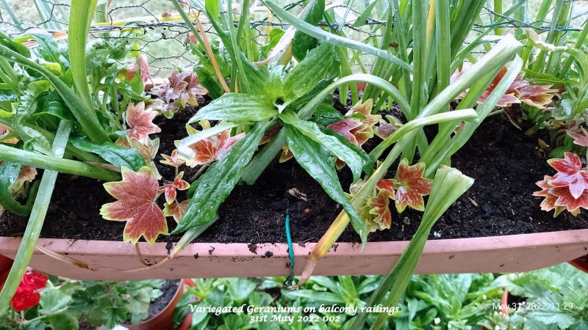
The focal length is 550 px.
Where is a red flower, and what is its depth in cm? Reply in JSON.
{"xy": [29, 290], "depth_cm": 56.1}
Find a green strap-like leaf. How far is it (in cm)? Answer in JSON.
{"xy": [323, 172], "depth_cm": 43.4}
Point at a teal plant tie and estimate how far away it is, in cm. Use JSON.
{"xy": [289, 250], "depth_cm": 45.3}
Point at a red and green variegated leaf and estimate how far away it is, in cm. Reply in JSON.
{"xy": [136, 205], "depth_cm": 45.7}
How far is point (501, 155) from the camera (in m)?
0.55
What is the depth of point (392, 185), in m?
0.47
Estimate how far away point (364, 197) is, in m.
0.45
